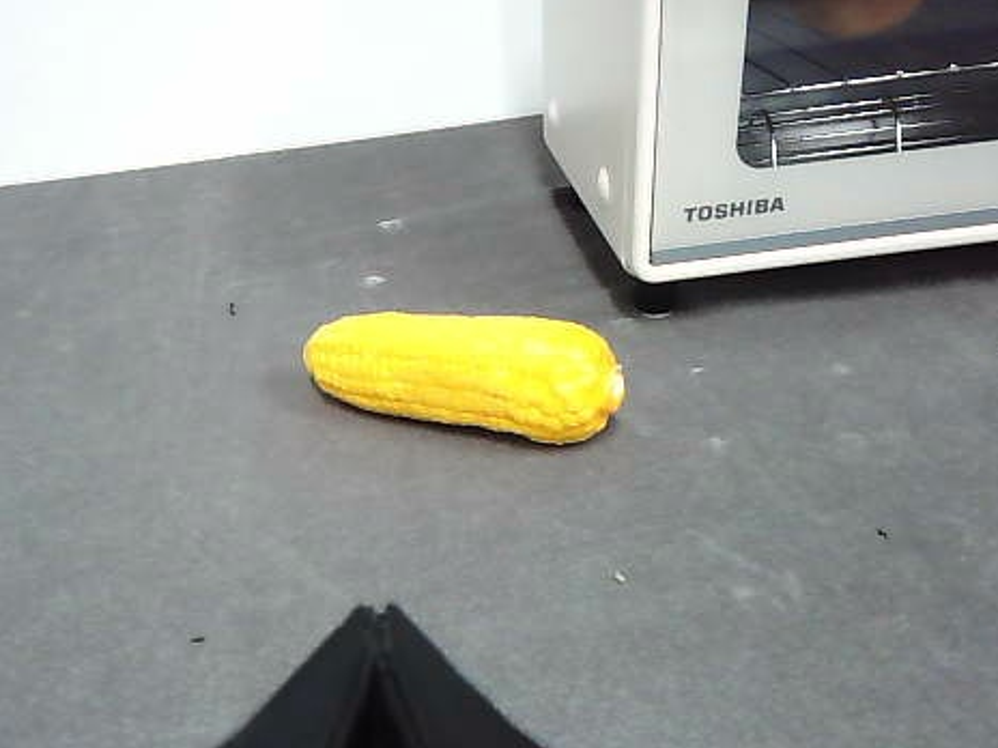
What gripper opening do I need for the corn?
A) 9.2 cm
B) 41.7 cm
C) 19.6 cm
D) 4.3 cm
D
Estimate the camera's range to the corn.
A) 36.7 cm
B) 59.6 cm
A
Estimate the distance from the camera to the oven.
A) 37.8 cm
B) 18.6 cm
A
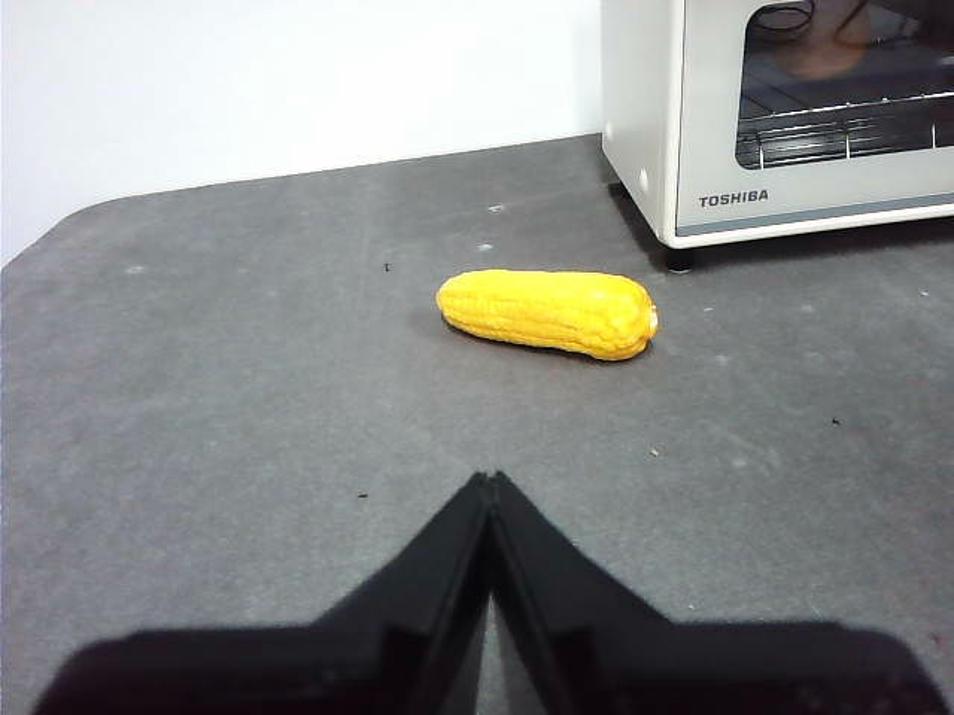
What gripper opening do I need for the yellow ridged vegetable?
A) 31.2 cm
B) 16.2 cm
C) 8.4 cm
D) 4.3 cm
D
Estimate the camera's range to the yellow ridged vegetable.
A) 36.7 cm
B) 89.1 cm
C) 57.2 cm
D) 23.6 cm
A
